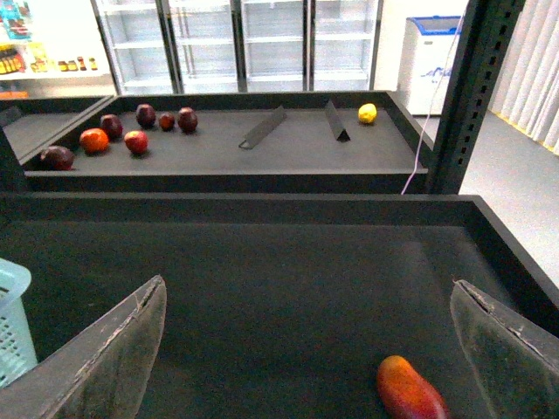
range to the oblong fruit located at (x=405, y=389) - 0.437 metres
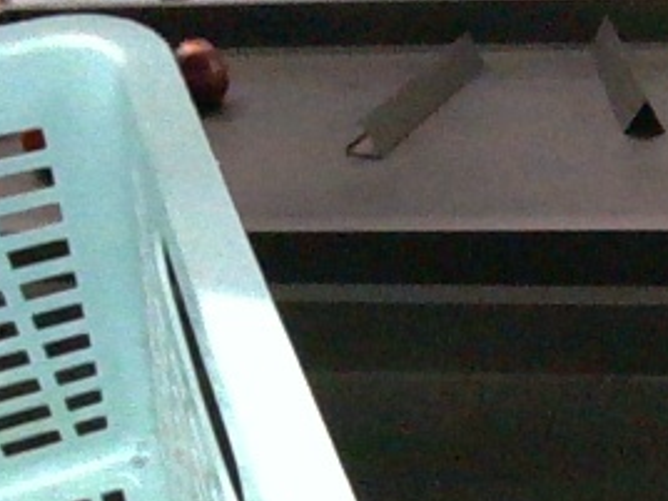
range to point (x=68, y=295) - 0.382 metres
